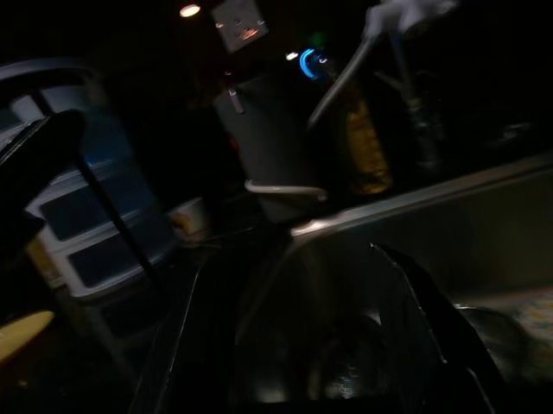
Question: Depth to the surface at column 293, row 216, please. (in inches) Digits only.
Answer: 23.2

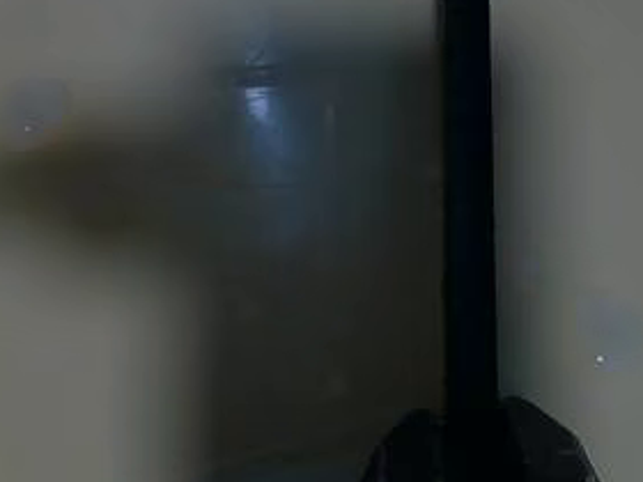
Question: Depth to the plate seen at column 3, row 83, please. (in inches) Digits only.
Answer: 4.8

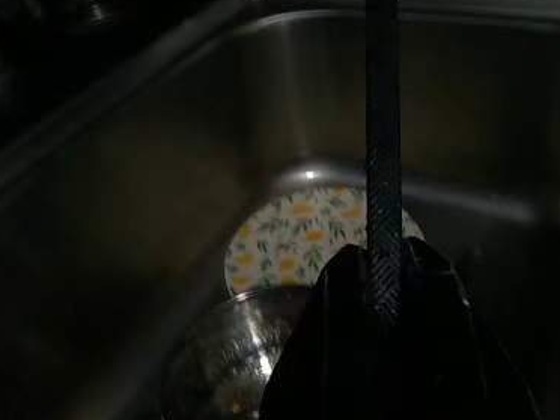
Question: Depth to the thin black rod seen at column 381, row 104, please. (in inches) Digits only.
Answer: 3.7

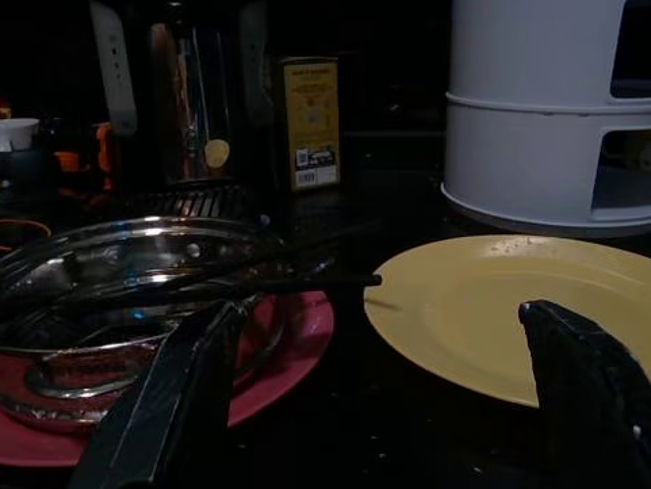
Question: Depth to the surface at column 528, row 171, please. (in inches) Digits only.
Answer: 18.3

